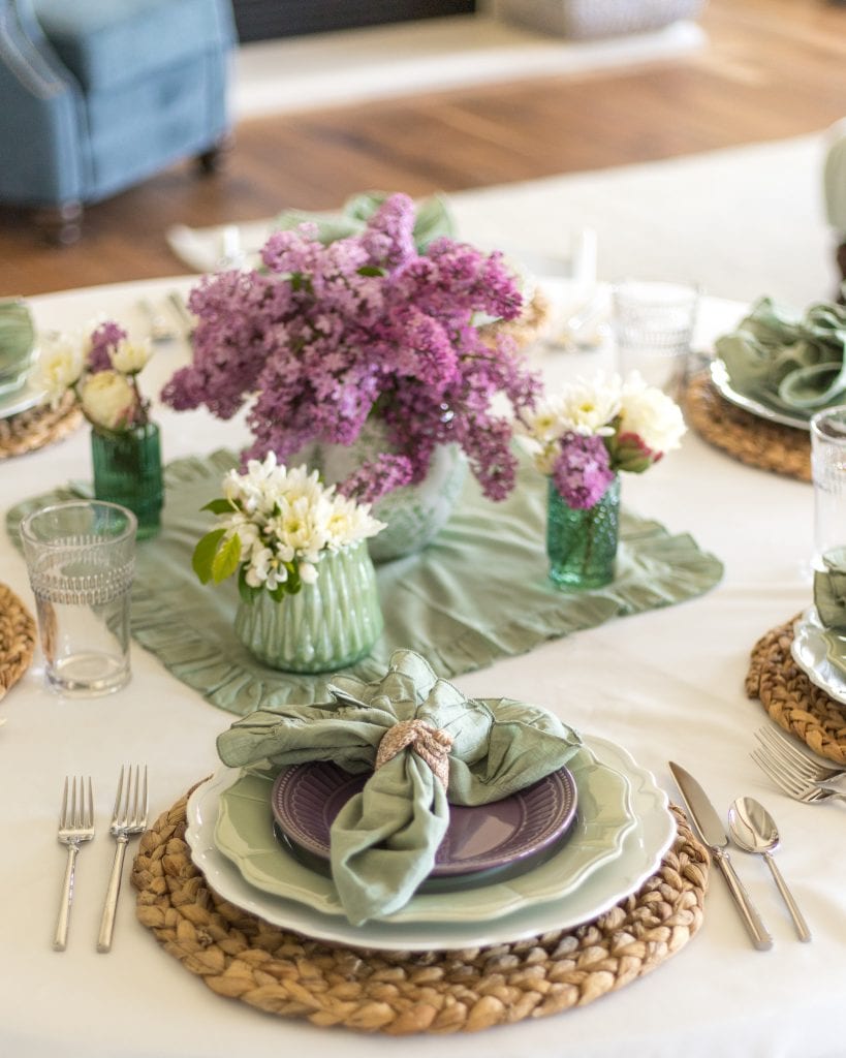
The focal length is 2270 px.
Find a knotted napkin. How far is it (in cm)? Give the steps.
Location: (405, 765)
Endpoints: (224, 761), (580, 740)
Apparent size = √((580 − 224)² + (761 − 740)²) = 357 px
Real size ≈ 24.8 cm
Distance from the camera = focal length × real size / apparent size = 2270 × 24.8 / 357 = 157.7 cm
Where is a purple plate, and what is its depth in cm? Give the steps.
Location: (463, 833)
Endpoints: (271, 805), (567, 829)
Apparent size = √((567 − 271)² + (829 − 805)²) = 297 px
Real size ≈ 20.4 cm
Distance from the camera = focal length × real size / apparent size = 2270 × 20.4 / 297 = 155.9 cm
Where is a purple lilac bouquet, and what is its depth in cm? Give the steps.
Location: (365, 350)
Endpoints: (196, 328), (536, 379)
Apparent size = √((536 − 196)² + (379 − 328)²) = 344 px
Real size ≈ 28.5 cm
Distance from the camera = focal length × real size / apparent size = 2270 × 28.5 / 344 = 188.1 cm
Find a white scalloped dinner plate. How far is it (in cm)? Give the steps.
Location: (444, 907)
Endpoints: (216, 890), (660, 861)
Apparent size = √((660 − 216)² + (890 − 861)²) = 445 px
Real size ≈ 29.5 cm
Distance from the camera = focal length × real size / apparent size = 2270 × 29.5 / 445 = 150.5 cm
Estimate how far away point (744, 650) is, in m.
1.89
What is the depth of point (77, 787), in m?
1.67
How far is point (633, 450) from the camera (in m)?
1.95
